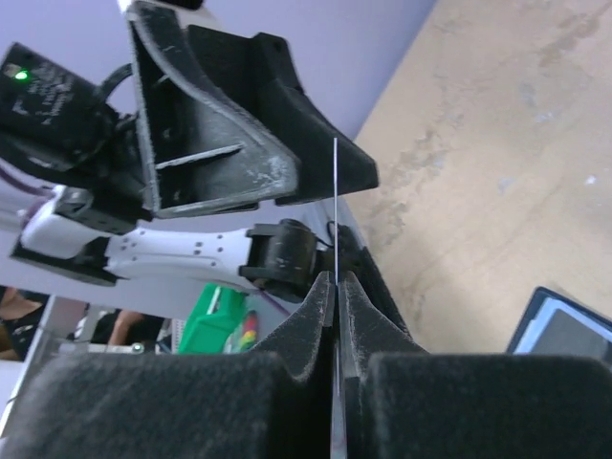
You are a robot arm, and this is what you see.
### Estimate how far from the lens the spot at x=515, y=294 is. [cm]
33.3 centimeters

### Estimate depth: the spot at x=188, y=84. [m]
0.186 meters

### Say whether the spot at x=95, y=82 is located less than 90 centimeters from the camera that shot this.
Yep

